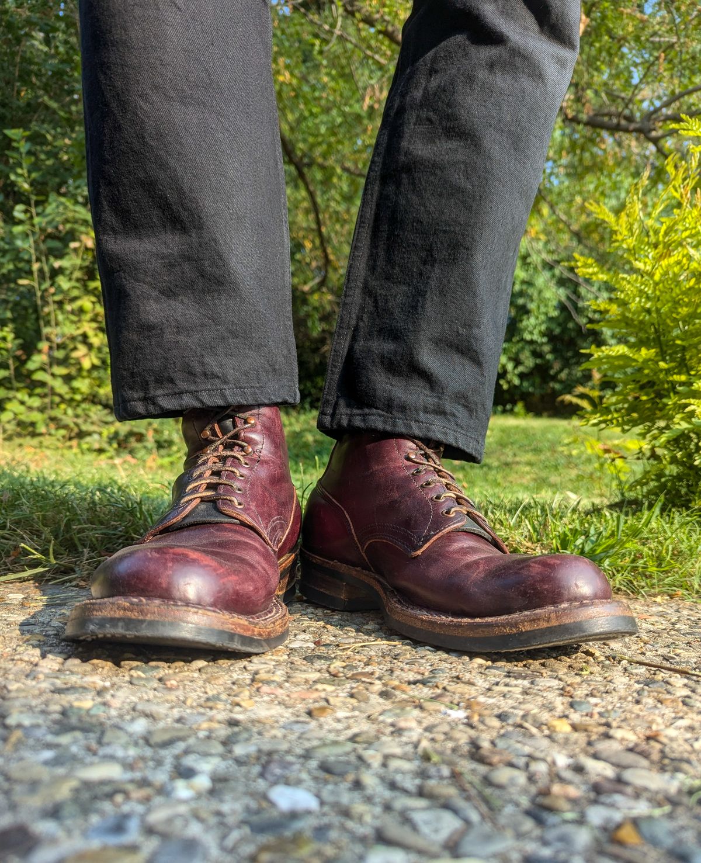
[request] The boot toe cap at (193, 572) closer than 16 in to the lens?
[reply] Nope.
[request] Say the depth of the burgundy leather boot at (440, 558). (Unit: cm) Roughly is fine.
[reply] About 71 cm.
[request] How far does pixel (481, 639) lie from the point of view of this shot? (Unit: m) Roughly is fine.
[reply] About 0.68 m.
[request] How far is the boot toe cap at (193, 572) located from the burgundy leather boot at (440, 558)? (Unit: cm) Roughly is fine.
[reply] About 16 cm.
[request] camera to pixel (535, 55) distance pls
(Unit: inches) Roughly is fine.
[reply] About 30 in.
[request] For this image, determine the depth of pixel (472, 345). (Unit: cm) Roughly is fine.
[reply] About 76 cm.
